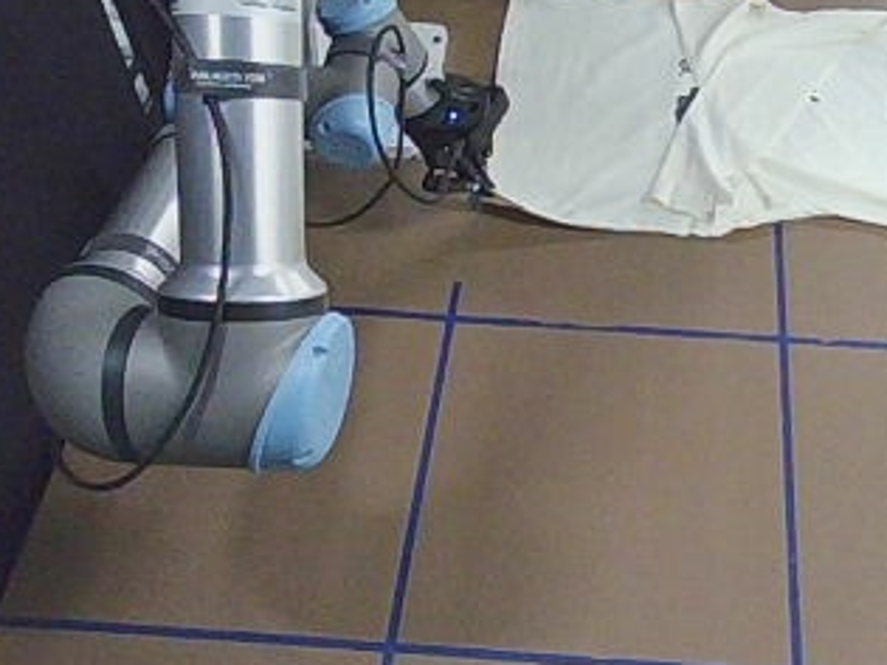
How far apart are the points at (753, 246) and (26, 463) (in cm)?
88.8
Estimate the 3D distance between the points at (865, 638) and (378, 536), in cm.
50.5
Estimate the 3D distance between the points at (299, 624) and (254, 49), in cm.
58.7
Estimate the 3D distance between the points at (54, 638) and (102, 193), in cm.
55.0
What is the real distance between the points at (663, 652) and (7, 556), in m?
0.700
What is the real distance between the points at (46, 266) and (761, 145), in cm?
89.6
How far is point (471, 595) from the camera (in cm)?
105.1
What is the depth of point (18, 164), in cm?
110.1
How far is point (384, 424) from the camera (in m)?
1.165
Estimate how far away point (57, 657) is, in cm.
101.2
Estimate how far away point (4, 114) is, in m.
1.065
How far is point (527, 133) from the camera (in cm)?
142.7
